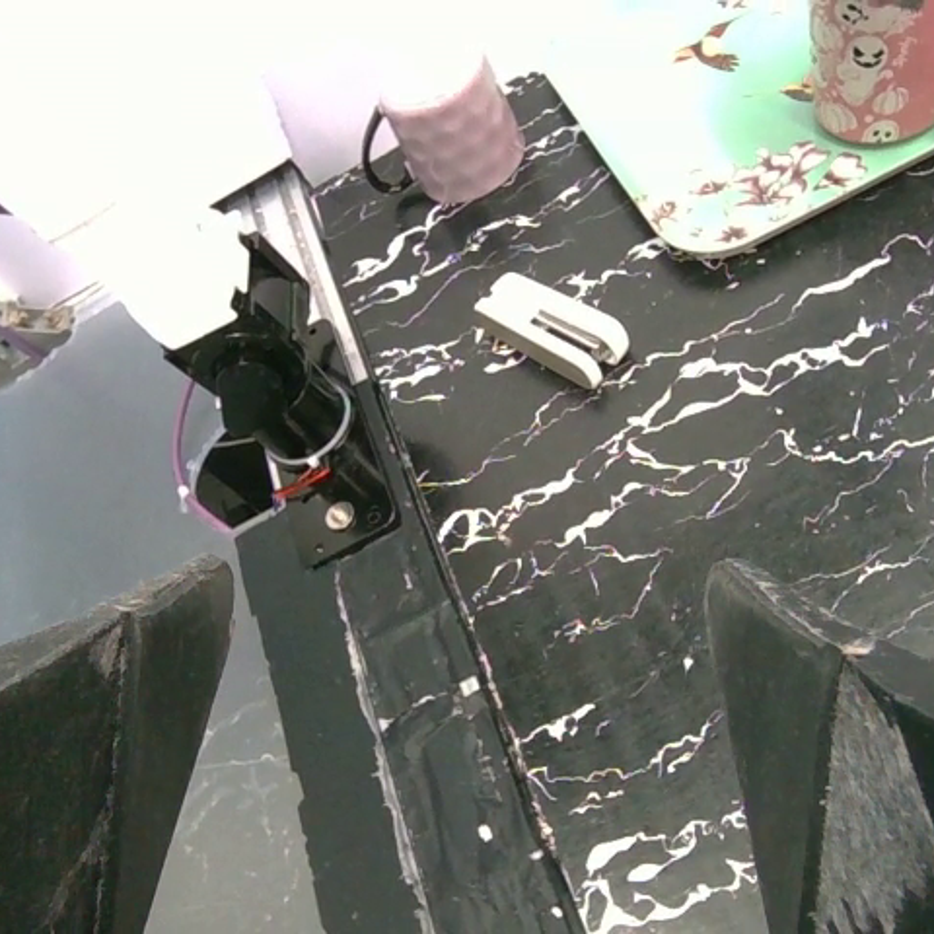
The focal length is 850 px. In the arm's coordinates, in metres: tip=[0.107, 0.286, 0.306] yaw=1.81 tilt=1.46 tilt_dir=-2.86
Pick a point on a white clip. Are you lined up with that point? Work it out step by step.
White clip: at (567, 335)
Where the gripper would land if lowered straight down: (715, 842)
Offset right in the image ≈ -0.046 m
Offset up in the image ≈ 0.290 m
Image right, in the arm's axes = (cos(yaw), sin(yaw)) = (cos(1.81), sin(1.81)) = (-0.237, 0.972)
Image up, in the arm's axes = (-sin(yaw), cos(yaw)) = (-0.972, -0.237)
Move = offset right * image right + offset up * image up = -0.046 * (-0.237, 0.972) + 0.290 * (-0.972, -0.237) = (-0.271, -0.113) m
Goal = tip + move = (0.107, 0.286) + (-0.271, -0.113) = (-0.164, 0.173) m
Length of the move = sqrt((-0.271)^2 + (-0.113)^2) = 0.294 m
Lined up (within 0.02 m)? 0.294 >= 0.02, so no
